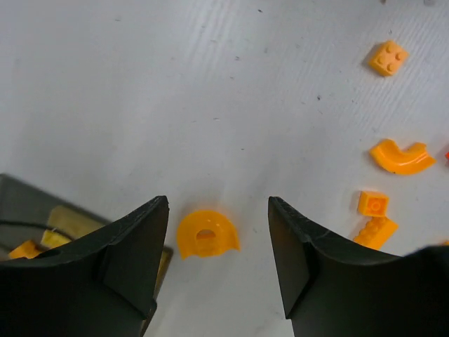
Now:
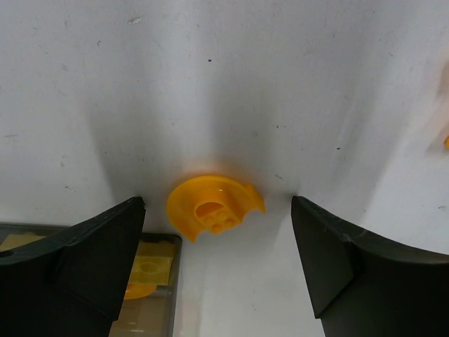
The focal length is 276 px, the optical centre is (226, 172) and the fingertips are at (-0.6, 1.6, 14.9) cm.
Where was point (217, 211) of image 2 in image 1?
[209, 239]
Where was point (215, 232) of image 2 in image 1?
[201, 256]
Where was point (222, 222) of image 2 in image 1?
[209, 249]
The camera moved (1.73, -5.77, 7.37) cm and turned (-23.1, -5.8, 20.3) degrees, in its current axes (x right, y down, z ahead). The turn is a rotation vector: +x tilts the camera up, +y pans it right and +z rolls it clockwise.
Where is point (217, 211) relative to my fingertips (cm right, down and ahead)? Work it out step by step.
In image 1: (209, 239)
Lens distortion: small
Without the rotation = (209, 239) rotated by (23.1, 5.8, -20.3) degrees = (241, 125)
Shift in y = 125 − 211 = -86 px
Pixels from centre = 125 − 172 = -47 px
Depth = (focal length × move down − pixels from centre × move ahead) ÷ shift = (276 × (-5.77) − (-47) × 7.37) ÷ (-86) = (-1592.52 − (-346.39)) ÷ (-86) = -1246.13 ÷ (-86) = 14.5 cm
Right of the camera = (x − centre x) × depth ÷ focal length = (217 − 226) × 14.5 ÷ 276 = -0.5 cm
Down from the camera = (y − centre y) × depth ÷ focal length = (211 − 172) × 14.5 ÷ 276 = 2.0 cm
Offset = (right, down, depth) − fingertips = (-0.5, 2.0, 14.5) − (-0.6, 1.6, 14.9) = (0.1, 0.4, -0.4) cm
If I closed now, would that point be between the fingertips? yes
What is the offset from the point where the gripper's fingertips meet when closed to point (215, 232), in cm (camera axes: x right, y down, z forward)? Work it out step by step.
In image 1: (201, 256)
Lens distortion: small
Without the rotation = (201, 256) rotated by (23.1, 5.8, -20.3) degrees = (239, 143)
Shift in y = 143 − 232 = -89 px
Pixels from centre = 143 − 172 = -29 px
Depth = (focal length × move down − pixels from centre × move ahead) ÷ shift = (276 × (-5.77) − (-29) × 7.37) ÷ (-89) = (-1592.52 − (-213.73)) ÷ (-89) = -1378.79 ÷ (-89) = 15.5 cm
Right of the camera = (x − centre x) × depth ÷ focal length = (215 − 226) × 15.5 ÷ 276 = -0.6 cm
Down from the camera = (y − centre y) × depth ÷ focal length = (232 − 172) × 15.5 ÷ 276 = 3.4 cm
Offset = (right, down, depth) − fingertips = (-0.6, 3.4, 15.5) − (-0.6, 1.6, 14.9) = (0.0, 1.8, 0.6) cm
If I closed now, would that point be between the fingertips? maybe
